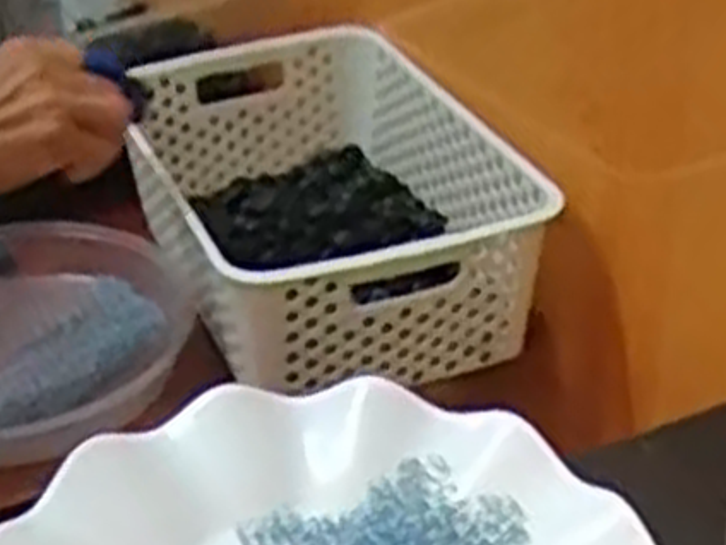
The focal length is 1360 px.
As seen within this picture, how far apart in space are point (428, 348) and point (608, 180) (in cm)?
14.2

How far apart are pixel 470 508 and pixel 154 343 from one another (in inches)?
18.96

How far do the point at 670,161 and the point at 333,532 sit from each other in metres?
0.447

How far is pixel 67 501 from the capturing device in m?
0.410

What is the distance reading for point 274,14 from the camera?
1142 millimetres

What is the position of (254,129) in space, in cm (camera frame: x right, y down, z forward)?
(-8.2, -10.8, 103.1)

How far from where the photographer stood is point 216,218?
94.1 cm

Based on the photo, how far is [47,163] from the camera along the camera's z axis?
2.472 ft

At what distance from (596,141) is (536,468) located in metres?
0.415

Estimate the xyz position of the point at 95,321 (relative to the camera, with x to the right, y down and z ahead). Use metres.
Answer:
(-0.176, 0.032, 0.885)

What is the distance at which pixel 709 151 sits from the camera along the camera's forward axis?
789 millimetres

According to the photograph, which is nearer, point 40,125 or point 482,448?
point 482,448

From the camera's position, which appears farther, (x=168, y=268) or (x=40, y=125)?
(x=168, y=268)

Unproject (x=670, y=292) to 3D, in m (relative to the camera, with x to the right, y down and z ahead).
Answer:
(0.178, 0.012, 0.812)

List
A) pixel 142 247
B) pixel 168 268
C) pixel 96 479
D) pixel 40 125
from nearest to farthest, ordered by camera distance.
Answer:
1. pixel 96 479
2. pixel 40 125
3. pixel 168 268
4. pixel 142 247

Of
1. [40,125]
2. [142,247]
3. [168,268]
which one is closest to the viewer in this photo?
[40,125]

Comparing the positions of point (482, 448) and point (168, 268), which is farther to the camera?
point (168, 268)

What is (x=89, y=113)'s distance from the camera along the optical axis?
747mm

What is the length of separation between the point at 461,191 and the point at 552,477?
1.770 feet

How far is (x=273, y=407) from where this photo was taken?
0.447 m

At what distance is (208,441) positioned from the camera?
1.438 ft

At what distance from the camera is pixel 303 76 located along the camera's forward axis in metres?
1.027

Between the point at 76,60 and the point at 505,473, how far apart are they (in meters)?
0.461
